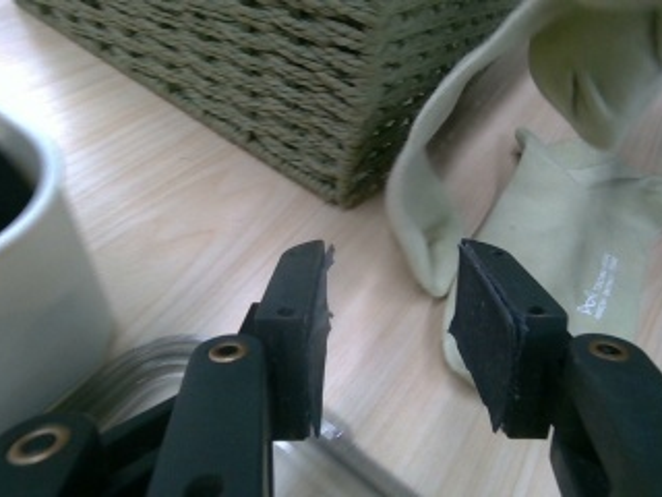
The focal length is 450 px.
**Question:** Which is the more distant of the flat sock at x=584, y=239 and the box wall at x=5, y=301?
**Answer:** The flat sock, it's more distant.

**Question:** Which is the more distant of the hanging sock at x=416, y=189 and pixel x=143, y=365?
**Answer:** The hanging sock at x=416, y=189, it's more distant.

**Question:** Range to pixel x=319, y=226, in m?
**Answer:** Its depth is about 0.203 m.

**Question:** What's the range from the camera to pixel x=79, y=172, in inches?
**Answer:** 8.1 in or so.

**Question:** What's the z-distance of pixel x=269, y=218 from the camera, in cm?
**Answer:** I'd say 20.2 cm.

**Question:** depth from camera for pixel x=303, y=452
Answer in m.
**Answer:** Close to 0.144 m.

